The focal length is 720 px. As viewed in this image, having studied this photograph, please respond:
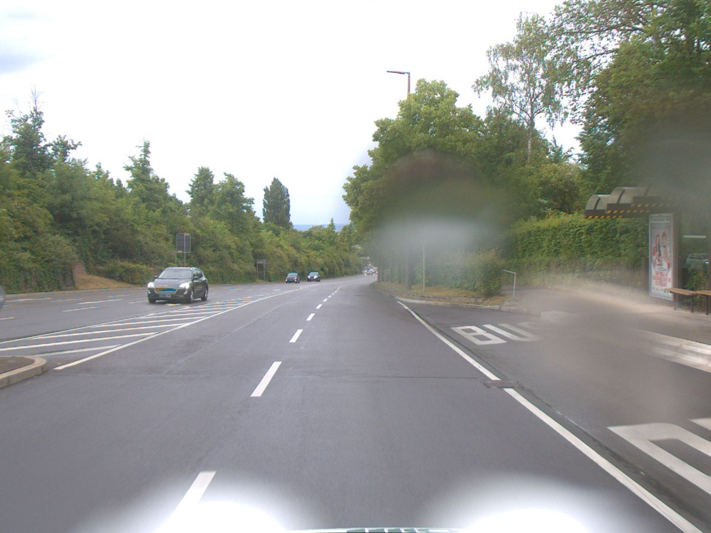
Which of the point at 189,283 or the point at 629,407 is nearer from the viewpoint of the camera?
the point at 629,407

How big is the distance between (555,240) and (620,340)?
15.2 meters

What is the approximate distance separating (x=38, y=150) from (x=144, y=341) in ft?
120

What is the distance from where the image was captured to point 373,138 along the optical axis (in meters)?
35.0

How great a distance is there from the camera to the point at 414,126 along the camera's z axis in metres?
36.3

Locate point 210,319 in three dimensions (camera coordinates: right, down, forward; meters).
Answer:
(-4.27, 1.48, 21.22)

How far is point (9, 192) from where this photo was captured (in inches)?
1560

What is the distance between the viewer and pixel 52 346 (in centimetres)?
1328

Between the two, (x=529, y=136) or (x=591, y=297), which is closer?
(x=591, y=297)

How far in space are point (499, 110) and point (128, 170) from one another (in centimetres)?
3682

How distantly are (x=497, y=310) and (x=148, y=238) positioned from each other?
1542 inches

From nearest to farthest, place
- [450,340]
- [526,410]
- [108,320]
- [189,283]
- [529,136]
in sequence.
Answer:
[526,410]
[450,340]
[108,320]
[189,283]
[529,136]

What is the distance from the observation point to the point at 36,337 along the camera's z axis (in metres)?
15.0

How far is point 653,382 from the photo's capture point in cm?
906

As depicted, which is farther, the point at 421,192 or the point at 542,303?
the point at 421,192

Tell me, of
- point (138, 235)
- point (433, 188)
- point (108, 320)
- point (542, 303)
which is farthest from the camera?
point (138, 235)

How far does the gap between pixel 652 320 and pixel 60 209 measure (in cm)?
3825

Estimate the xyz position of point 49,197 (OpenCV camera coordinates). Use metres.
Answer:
(-17.80, -3.83, 42.10)

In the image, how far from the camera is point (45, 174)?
152 ft

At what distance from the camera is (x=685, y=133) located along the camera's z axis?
14.6m

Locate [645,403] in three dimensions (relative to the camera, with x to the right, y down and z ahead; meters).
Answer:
(3.13, 1.41, 7.71)

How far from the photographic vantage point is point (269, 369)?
1059cm

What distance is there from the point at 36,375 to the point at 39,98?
4156cm
